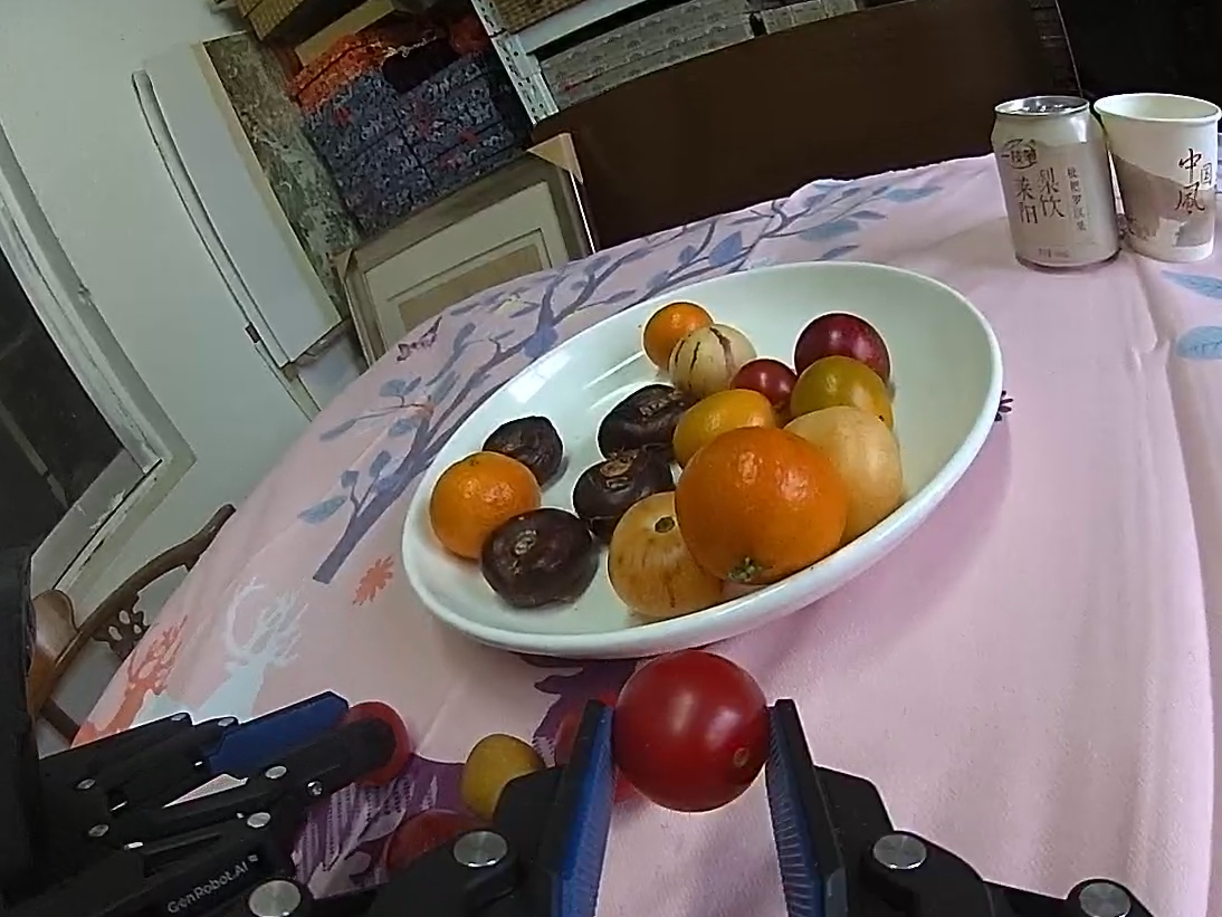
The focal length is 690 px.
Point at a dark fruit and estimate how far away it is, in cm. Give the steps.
Position in the image: (542, 559)
Edge pixels: (485, 577), (593, 541)
Span in the image = √((593 - 485)² + (577 - 541)²) = 114 px
True span ≈ 4.2 cm
Distance from the camera = focal length × true span / span in the image = 690 × 4.2 / 114 = 25.4 cm
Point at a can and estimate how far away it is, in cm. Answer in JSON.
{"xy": [1044, 141], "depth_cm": 26.7}
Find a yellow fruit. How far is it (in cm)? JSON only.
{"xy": [479, 775], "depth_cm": 18.6}
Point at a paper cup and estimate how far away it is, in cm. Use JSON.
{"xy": [1163, 135], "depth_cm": 22.9}
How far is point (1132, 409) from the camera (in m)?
0.219
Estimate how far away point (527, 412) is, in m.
0.352
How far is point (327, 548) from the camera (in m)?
0.387
